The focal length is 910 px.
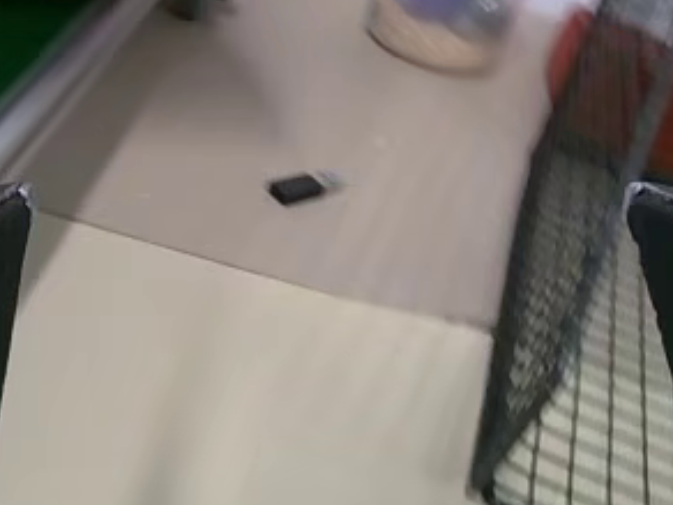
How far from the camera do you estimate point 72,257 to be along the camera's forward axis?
0.327 meters

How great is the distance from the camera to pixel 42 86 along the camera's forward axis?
0.284 meters

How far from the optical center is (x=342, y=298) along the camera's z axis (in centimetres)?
35.4

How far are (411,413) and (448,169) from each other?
0.585ft

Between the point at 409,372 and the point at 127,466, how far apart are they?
0.110 m

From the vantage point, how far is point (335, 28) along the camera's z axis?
1.854 ft

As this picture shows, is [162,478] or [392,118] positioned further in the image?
[392,118]

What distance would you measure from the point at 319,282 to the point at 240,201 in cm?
5.7

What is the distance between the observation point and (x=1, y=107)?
264 mm

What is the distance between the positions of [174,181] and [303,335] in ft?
0.329

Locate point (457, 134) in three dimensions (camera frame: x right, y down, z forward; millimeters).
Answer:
(64, -64, 492)

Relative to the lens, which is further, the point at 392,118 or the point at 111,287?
the point at 392,118

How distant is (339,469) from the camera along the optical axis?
28.4 centimetres

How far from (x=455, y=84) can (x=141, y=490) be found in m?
0.351

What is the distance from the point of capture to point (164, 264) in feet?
1.115

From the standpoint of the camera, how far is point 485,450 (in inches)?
11.87

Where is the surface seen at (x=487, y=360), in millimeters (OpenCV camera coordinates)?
(55, 40, 347)

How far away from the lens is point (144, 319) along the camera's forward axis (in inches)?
12.29

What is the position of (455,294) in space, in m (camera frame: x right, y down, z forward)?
(0.047, 0.016, 0.377)

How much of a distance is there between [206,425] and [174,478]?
0.92 inches
